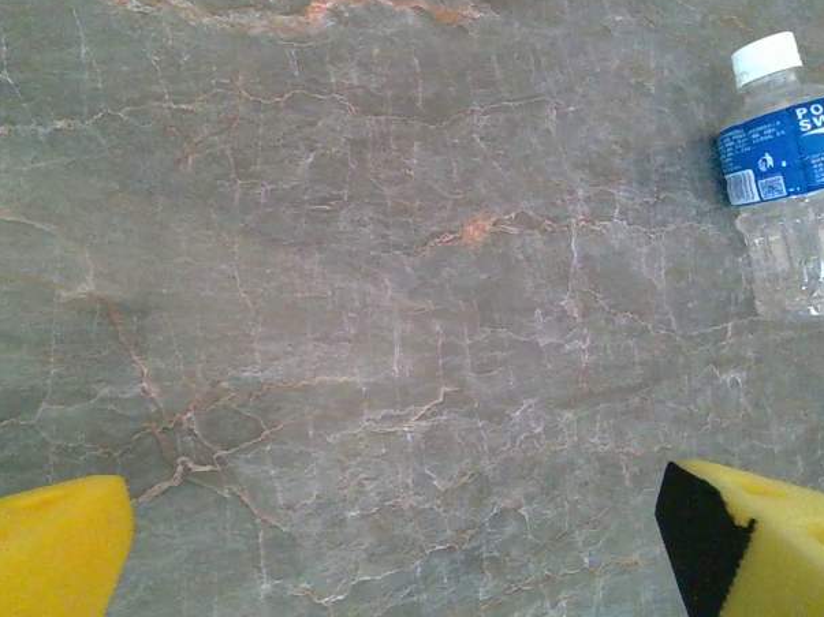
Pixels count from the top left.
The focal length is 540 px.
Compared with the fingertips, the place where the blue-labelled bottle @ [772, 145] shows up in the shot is higher.
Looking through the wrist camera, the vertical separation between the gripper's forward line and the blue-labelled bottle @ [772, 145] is 1.7 cm up.
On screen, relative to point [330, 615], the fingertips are higher.
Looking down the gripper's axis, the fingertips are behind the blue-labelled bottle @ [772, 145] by 23.0 cm.
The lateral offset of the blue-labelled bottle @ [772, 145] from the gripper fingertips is 20.7 cm right.
